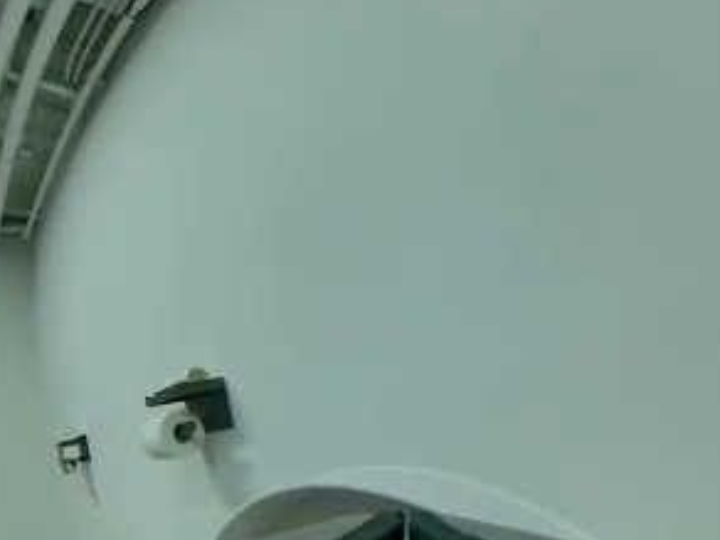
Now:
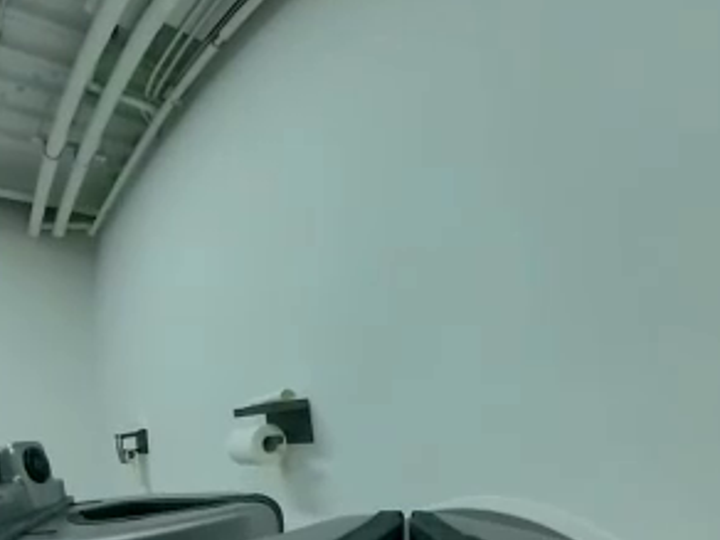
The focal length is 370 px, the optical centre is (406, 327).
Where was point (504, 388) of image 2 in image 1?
[431, 335]
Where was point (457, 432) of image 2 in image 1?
[382, 397]
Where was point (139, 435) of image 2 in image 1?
[79, 442]
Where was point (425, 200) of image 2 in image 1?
[331, 130]
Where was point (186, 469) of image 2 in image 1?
[123, 474]
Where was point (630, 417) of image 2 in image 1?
[592, 356]
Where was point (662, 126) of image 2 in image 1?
[597, 9]
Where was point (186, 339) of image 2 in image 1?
[109, 330]
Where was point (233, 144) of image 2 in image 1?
[146, 114]
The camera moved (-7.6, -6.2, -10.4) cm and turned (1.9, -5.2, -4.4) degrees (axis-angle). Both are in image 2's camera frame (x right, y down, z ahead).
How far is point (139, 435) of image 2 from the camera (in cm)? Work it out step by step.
Match in image 1: (79, 442)
Lens distortion: too large to triangulate
Estimated depth ≈ 135.7 cm
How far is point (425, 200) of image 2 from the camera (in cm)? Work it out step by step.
Match in image 1: (331, 130)
Lens distortion: too large to triangulate
Estimated depth ≈ 63.3 cm
